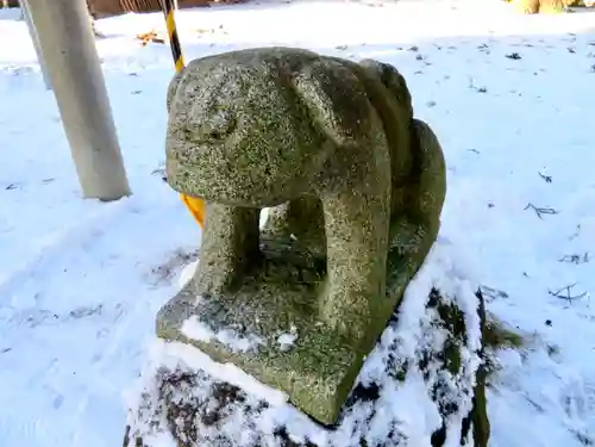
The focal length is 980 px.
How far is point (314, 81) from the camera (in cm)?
114.3
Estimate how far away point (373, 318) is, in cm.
128.9
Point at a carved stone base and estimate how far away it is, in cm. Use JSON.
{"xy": [279, 330], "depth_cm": 127.8}
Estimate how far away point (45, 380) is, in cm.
186.8
